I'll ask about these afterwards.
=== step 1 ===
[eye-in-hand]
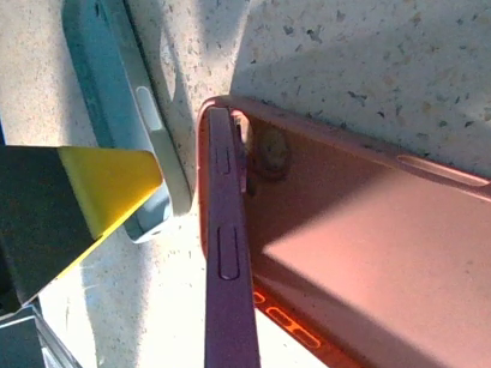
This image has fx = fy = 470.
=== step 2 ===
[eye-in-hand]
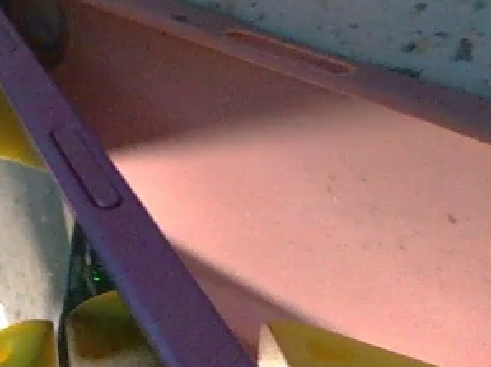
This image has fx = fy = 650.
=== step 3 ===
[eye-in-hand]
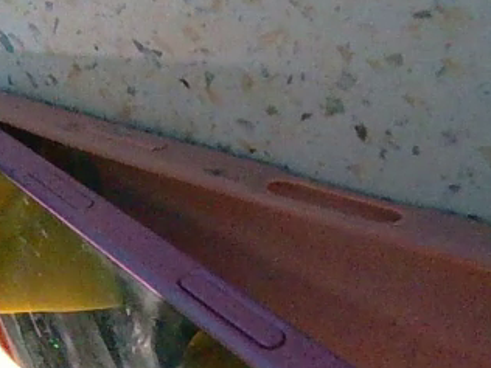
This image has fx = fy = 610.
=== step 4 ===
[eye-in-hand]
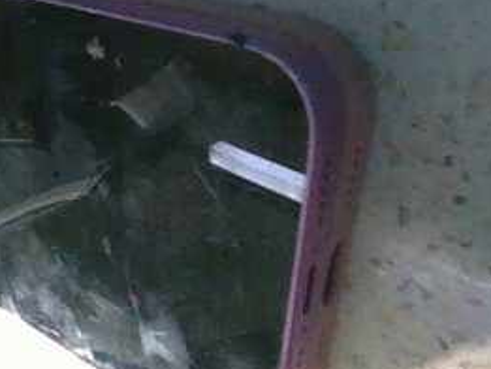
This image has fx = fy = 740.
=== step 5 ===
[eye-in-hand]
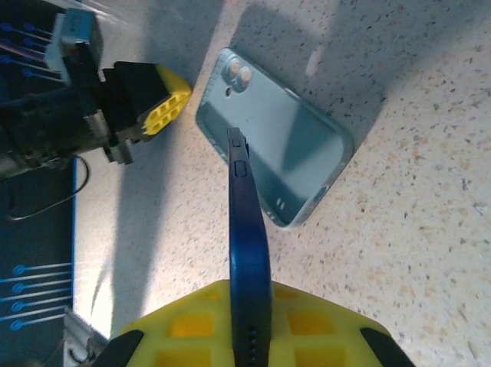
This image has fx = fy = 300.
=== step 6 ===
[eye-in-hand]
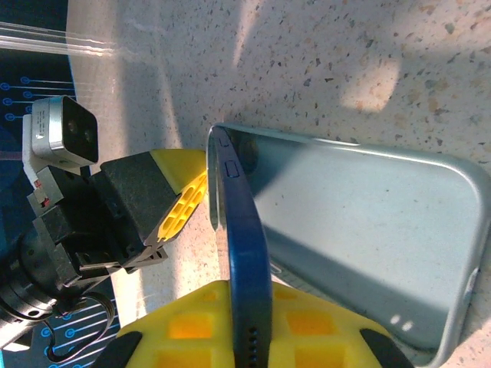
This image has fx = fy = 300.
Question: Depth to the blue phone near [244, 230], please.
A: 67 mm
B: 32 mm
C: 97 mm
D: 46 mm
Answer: A

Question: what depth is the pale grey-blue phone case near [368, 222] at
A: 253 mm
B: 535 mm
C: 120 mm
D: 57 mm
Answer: C

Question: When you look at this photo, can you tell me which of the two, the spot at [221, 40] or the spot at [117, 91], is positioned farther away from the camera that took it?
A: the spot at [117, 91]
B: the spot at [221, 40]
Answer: A

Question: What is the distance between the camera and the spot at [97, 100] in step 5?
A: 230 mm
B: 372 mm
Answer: A

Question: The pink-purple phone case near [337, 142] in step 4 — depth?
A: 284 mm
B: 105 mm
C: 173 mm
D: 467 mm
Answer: B

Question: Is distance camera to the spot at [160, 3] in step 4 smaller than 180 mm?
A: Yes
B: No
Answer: A

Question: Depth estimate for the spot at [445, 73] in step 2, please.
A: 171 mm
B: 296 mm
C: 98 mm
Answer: C

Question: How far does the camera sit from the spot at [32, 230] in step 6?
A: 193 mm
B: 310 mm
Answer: A

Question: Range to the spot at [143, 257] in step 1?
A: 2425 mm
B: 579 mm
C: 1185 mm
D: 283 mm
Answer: D

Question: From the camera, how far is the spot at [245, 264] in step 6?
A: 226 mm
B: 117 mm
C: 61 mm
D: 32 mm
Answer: C

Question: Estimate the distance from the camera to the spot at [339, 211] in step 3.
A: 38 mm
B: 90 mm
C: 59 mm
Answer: B

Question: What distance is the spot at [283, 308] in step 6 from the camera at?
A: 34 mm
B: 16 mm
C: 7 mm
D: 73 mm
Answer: D

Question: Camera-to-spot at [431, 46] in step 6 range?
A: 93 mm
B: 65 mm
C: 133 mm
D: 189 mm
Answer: A

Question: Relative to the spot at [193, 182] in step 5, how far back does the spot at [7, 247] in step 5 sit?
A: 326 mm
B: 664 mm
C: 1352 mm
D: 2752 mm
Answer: A

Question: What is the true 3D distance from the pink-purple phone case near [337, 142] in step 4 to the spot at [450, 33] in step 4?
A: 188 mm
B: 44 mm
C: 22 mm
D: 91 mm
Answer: C

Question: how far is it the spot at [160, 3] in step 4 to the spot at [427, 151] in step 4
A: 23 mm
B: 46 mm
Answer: B

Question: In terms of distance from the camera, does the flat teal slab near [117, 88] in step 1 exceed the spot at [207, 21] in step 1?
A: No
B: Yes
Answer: B

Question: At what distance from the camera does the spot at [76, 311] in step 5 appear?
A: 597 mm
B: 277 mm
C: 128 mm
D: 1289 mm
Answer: A

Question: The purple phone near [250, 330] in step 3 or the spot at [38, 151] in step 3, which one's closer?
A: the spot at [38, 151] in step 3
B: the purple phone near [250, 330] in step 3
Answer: B

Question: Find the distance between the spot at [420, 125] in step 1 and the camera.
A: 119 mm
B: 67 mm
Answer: A

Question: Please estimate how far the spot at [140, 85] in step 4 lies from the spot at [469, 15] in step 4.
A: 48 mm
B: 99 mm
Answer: A

